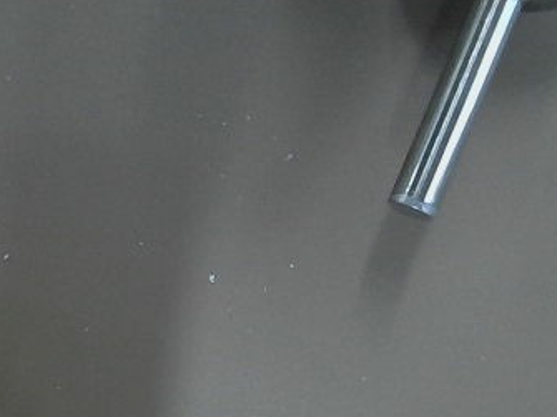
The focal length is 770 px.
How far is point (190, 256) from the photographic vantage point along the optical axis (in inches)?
13.88

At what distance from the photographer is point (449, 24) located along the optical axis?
0.356m

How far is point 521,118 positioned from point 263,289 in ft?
0.448

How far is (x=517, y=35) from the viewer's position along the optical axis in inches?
14.04

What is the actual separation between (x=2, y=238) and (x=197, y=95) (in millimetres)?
113

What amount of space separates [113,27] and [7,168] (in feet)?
0.268

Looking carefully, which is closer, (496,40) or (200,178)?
(496,40)

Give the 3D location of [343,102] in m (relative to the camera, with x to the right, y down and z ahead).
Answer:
(0.029, -0.047, 0.355)

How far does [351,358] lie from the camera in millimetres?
352

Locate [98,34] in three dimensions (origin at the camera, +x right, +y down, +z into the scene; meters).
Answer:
(-0.082, -0.080, 0.355)

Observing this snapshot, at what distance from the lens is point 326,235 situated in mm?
353

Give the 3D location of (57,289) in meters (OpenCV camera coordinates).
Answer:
(-0.103, 0.038, 0.351)

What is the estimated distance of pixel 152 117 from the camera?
1.162 ft

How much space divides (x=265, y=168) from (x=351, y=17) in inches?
3.02

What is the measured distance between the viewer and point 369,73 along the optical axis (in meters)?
0.356

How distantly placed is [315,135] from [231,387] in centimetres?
12.2

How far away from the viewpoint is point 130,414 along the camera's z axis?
35.0 centimetres

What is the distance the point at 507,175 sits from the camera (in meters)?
0.355

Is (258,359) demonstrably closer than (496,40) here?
No

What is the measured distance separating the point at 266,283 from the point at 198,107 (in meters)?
0.086
